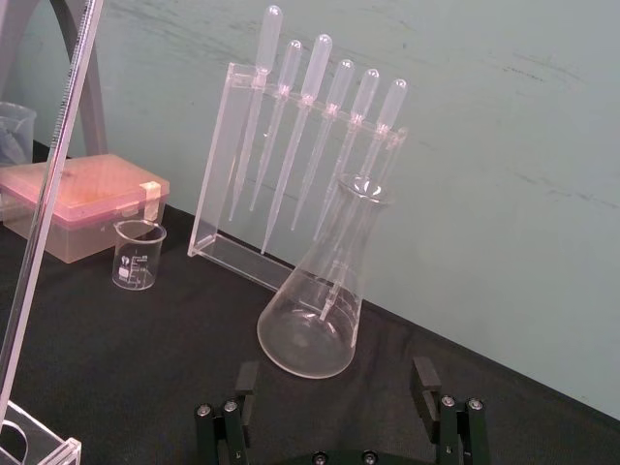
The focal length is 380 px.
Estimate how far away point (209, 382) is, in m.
0.267
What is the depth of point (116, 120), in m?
0.772
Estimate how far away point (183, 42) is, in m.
0.672
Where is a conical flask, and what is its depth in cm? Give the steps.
Position in the image: (306, 329)
Edges: (297, 374), (346, 175)
Apparent size = √((346 − 297)² + (374 − 175)²) = 205 px
True size ≈ 15.7 cm
Depth = focal length × true size ÷ apparent size = 380 × 15.7 ÷ 205 = 29.1 cm
